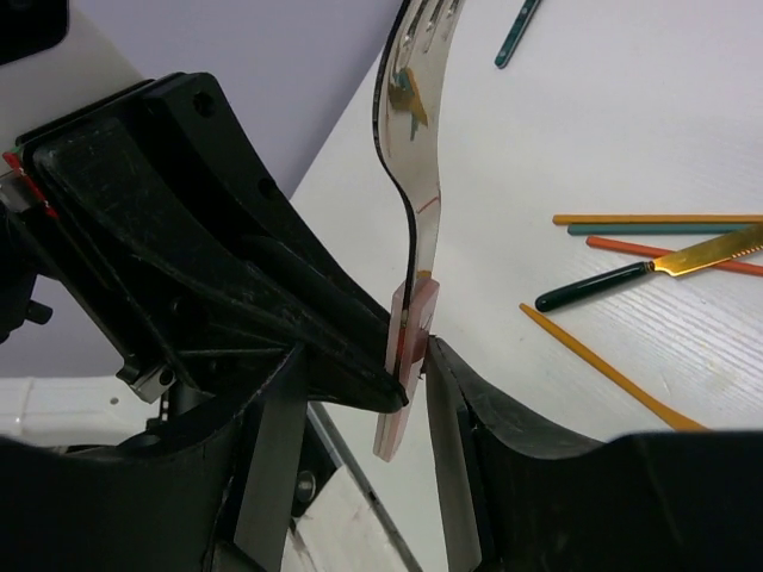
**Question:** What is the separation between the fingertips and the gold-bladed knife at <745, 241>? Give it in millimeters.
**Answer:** Approximately 262 mm

